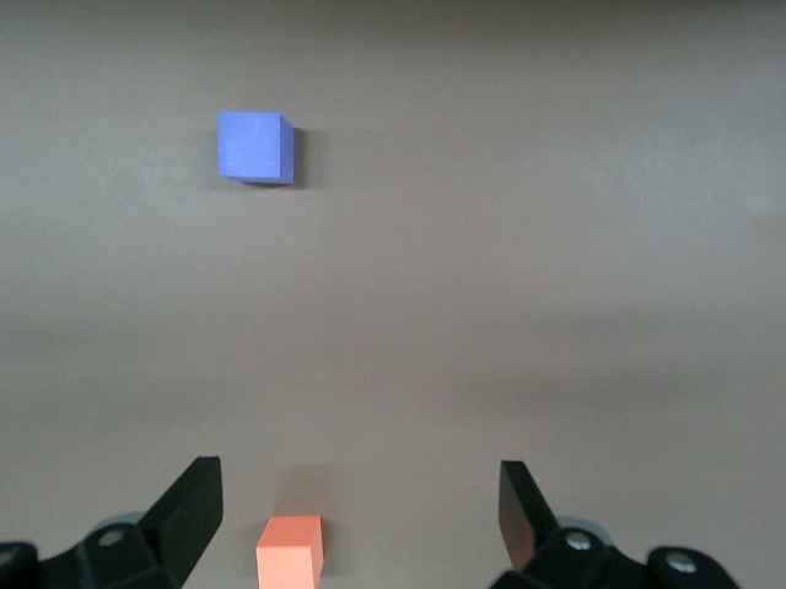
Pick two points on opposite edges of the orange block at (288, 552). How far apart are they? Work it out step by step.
Physical span ≈ 7.9 cm
Opposite edges: (256, 552), (323, 552)
Apparent span = 323 - 256 = 67 px
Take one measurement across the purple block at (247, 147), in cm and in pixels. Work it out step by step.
Physical span ≈ 7.6 cm
Opposite edges: (217, 147), (295, 147)
Apparent span = 295 - 217 = 78 px
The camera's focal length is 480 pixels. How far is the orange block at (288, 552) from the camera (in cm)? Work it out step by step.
Depth = focal length × physical span / apparent span = 480 × 7.9 / 67 = 56.6 cm
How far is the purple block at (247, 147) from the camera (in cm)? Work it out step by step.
Depth = focal length × physical span / apparent span = 480 × 7.6 / 78 = 46.8 cm
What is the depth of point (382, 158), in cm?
51.1
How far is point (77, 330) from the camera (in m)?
0.538
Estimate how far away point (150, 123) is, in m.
0.506
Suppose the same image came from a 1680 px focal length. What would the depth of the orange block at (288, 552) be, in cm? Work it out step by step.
Depth = focal length × physical span / apparent span = 1680 × 7.9 / 67 = 198.1 cm
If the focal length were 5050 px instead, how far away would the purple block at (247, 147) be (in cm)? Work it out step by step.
Depth = focal length × physical span / apparent span = 5050 × 7.6 / 78 = 492.1 cm
